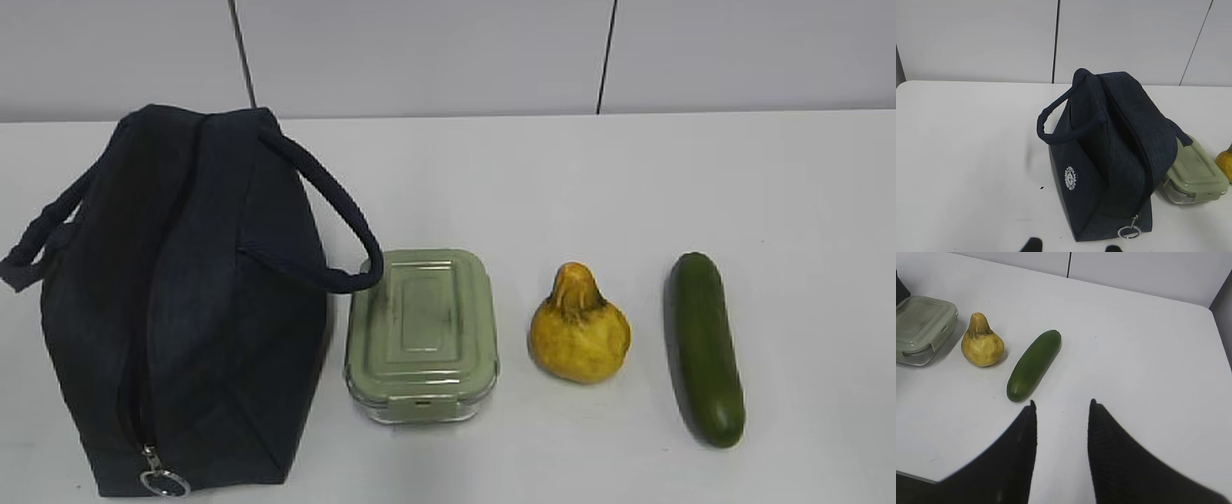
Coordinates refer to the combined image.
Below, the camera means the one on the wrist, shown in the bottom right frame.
Along where the gripper points, the separation between its tips and the cucumber located at (1034, 364) is 29.6cm.
Along where the gripper points, the separation between its tips and the pear located at (982, 342) is 30.7cm.
The lateral move that lines the hand up with the cucumber located at (1034, 364) is 4.2cm to the left.
